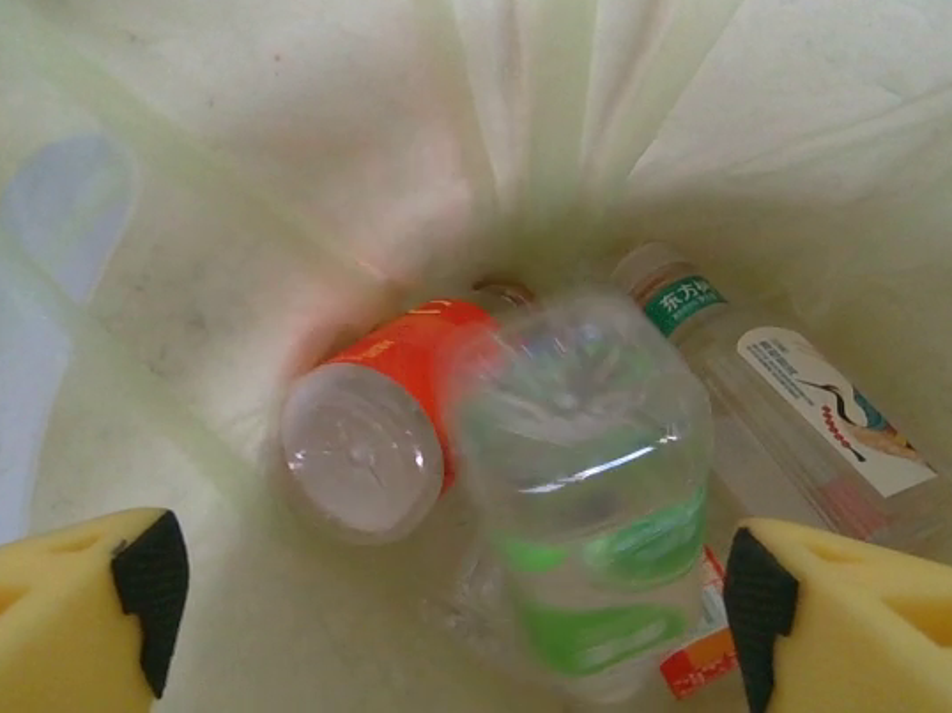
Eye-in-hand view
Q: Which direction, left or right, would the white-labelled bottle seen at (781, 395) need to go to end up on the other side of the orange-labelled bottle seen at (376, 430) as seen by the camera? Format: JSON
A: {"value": "left"}
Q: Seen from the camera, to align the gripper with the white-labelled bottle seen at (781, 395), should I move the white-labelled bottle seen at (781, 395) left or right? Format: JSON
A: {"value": "left"}
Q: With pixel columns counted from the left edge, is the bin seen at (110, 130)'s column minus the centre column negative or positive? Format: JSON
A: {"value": "negative"}
